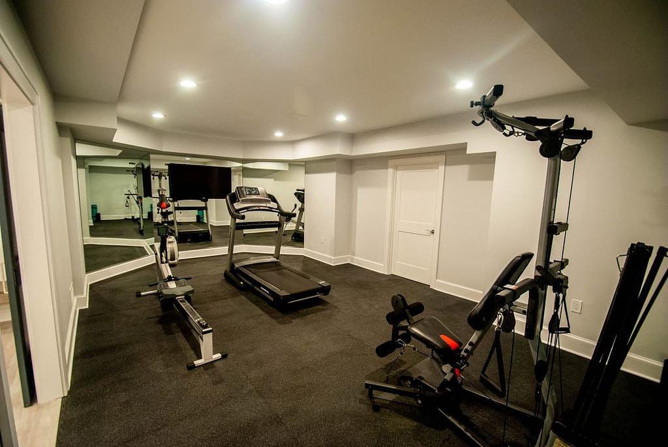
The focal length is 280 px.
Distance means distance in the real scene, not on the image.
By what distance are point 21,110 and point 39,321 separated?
137 cm

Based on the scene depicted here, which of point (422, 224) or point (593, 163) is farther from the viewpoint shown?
point (422, 224)

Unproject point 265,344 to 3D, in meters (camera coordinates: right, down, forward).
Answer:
(-0.67, 1.18, 2.70)

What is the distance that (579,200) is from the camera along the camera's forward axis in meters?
2.67

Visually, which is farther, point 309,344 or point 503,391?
point 309,344

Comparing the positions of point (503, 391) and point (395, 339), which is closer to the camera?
point (503, 391)

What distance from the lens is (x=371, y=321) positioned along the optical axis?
10.6 ft

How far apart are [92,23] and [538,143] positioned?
3866 millimetres

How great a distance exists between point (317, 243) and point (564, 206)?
4.26 m

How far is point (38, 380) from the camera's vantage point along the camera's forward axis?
1.87m

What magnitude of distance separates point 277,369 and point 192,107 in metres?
3.22

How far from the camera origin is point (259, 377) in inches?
87.4

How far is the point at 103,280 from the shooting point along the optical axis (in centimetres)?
427

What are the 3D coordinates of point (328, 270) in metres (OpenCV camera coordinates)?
(-0.11, 0.90, 5.27)

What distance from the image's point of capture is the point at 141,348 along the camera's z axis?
257cm

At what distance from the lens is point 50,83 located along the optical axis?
2.43 m

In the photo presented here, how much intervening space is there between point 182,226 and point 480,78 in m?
6.49

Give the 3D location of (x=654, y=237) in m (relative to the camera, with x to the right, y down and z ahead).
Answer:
(2.68, 0.12, 2.31)

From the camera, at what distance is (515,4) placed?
42.8 inches

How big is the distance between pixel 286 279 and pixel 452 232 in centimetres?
256

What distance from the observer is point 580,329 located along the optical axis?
272 cm

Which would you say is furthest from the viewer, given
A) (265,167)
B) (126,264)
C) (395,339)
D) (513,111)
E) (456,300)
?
(265,167)

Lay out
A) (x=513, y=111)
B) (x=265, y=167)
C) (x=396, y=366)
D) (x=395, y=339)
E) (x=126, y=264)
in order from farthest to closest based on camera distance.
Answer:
1. (x=265, y=167)
2. (x=126, y=264)
3. (x=513, y=111)
4. (x=396, y=366)
5. (x=395, y=339)
